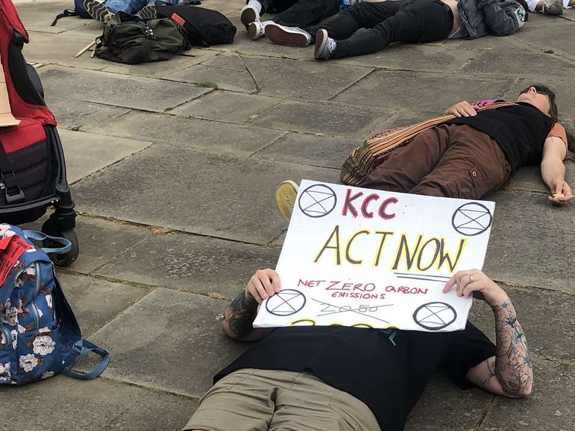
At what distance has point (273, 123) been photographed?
17.1ft

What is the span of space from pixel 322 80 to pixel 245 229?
235cm

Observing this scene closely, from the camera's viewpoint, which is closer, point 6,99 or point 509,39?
point 6,99

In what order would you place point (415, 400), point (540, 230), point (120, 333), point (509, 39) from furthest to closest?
point (509, 39) > point (540, 230) > point (120, 333) > point (415, 400)

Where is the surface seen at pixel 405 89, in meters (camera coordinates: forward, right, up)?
(5.72, 0.78, 0.83)

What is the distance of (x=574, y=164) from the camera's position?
4448mm

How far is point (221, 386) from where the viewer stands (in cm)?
240

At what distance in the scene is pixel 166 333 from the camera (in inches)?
124

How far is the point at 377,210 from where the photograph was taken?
9.69 ft

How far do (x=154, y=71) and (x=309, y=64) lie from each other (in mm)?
1124

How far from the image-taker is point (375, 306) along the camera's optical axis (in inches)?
103

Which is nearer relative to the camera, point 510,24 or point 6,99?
point 6,99

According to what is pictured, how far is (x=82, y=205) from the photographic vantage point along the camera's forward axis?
4.28 metres

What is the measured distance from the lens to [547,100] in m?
4.46

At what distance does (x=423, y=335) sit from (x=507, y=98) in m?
3.21

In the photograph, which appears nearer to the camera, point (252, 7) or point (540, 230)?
point (540, 230)

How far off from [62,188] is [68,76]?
281 centimetres

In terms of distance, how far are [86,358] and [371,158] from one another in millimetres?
1651

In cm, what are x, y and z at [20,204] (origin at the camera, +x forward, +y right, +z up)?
(362, -109, 5)

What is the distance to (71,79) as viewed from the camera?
244 inches

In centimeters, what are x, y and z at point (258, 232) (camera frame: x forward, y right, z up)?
(389, -13, -8)

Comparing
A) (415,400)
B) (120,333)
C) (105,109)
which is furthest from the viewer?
(105,109)

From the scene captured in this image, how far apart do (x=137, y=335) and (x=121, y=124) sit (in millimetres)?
2447
